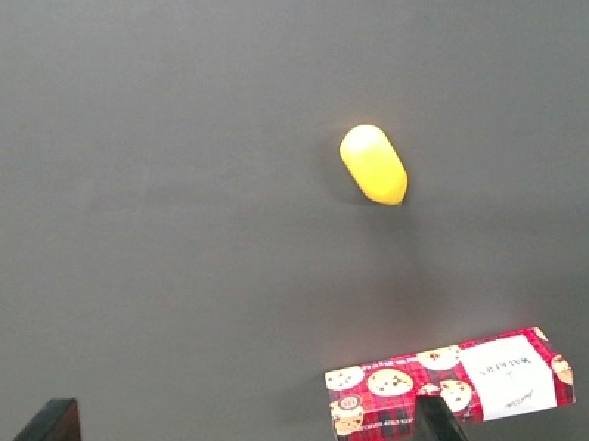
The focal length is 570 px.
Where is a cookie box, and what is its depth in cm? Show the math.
Pixel: (511, 373)
Endpoints: (331, 411), (567, 362)
Size in pixels = √((567 - 331)² + (411 - 362)²) = 241 px
Physical size ≈ 25.2 cm
Distance from the camera = focal length · physical size / size in pixels = 570 · 25.2 / 241 = 59.6 cm
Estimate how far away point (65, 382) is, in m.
0.65
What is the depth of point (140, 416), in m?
0.64
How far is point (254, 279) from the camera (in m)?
0.61
